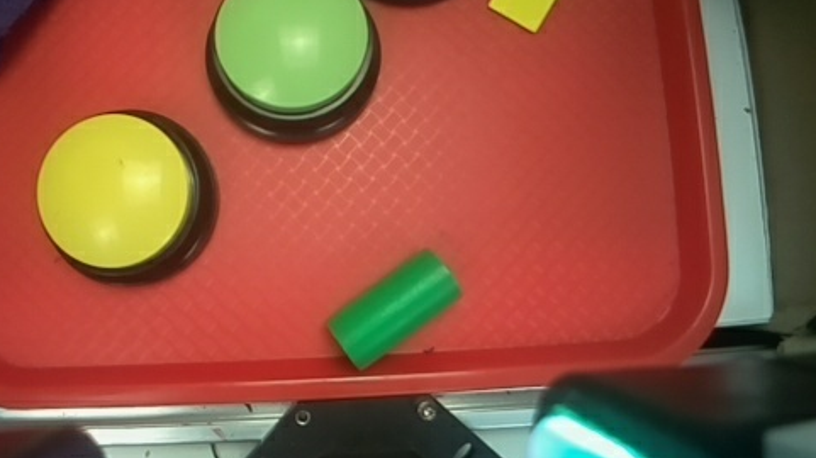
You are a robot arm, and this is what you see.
How far does the bright green cylinder extend at its longest? Use a full sentence.
=> End to end, the bright green cylinder spans about 6.0 cm.
Quick one: depth of the yellow button at (117,192)? Use a full sentence.
=> The picture puts the yellow button at (117,192) at a depth of 24.5 cm.
Estimate how far the red tray at (579,185) lies from the bright green cylinder at (394,306) in the physical scene. Use a full sentence.
=> Between the bright green cylinder and the red tray, the distance is 12.0 cm.
4 cm of clearance, enough for the bright green cylinder? Yes or no?
=> yes
How much distance lies between the yellow button at (117,192) and the green button at (294,39), point to point? Use a full sentence.
=> In the real scene, the yellow button at (117,192) and the green button at (294,39) are separated by 10.4 cm, point to point.
